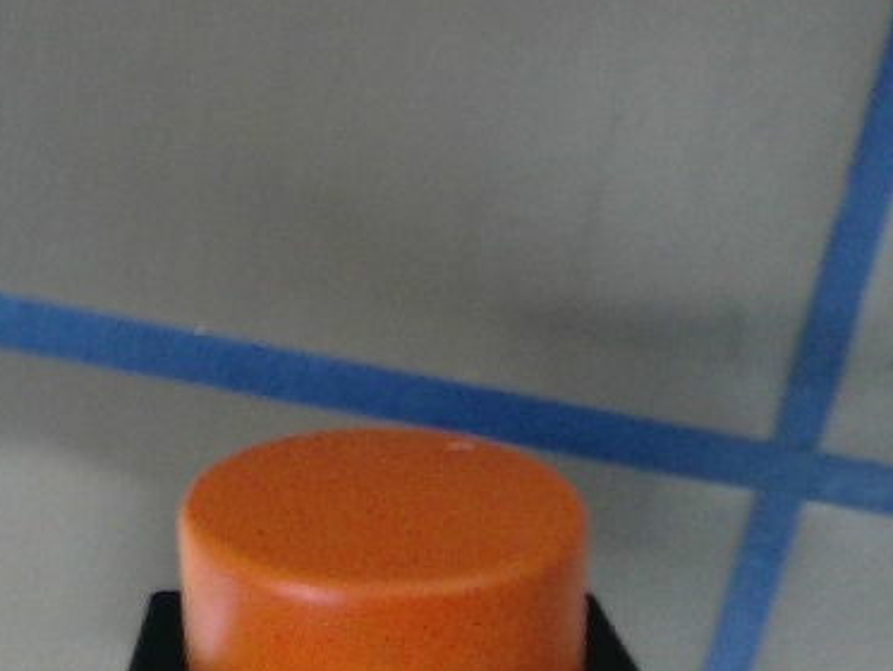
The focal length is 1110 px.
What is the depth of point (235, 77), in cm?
19.9
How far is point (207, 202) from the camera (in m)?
0.203
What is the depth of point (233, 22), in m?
0.197
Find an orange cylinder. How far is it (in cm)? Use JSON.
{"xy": [389, 578], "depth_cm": 12.0}
